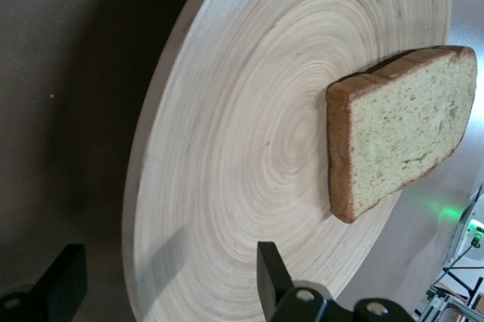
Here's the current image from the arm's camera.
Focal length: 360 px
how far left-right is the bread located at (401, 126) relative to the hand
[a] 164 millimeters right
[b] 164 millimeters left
a
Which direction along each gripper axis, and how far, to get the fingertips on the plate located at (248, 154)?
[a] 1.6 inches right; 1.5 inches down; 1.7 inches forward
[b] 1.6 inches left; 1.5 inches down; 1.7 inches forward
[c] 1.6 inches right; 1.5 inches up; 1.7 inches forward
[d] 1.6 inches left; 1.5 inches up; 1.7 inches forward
c
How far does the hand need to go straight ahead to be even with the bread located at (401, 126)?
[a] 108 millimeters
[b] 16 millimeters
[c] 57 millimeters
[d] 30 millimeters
a
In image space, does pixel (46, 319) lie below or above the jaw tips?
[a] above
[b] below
b
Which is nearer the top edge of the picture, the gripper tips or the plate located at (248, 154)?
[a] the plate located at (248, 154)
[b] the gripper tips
a
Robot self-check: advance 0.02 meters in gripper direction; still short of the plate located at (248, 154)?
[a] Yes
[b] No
a
